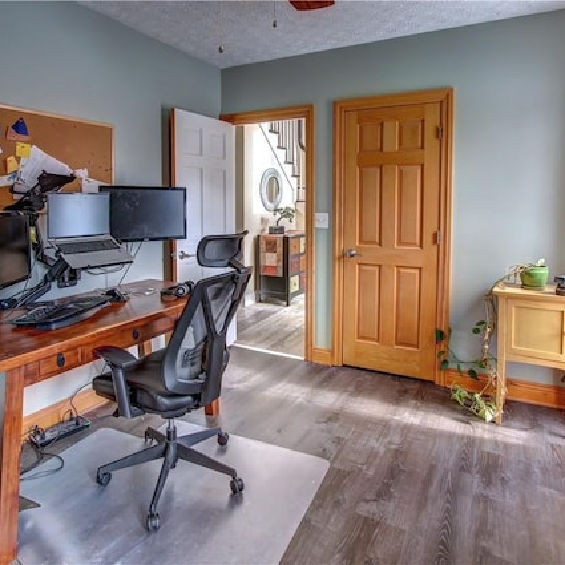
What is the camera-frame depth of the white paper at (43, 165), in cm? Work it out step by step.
Opposite edges: (30, 148), (73, 174)
True span across the view ≈ 27.2 cm
Span in pixels = √((73 - 30)² + (174 - 148)²) = 50 px
Focal length ≈ 490 px
Distance = focal length · true span / span in pixels = 490 · 27.2 / 50 = 266.6 cm
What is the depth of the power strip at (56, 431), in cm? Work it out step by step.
Opposite edges: (28, 440), (91, 422)
True span across the view ≈ 36.7 cm
Span in pixels = √((91 - 28)² + (440 - 422)²) = 66 px
Distance = focal length · true span / span in pixels = 490 · 36.7 / 66 = 272.5 cm
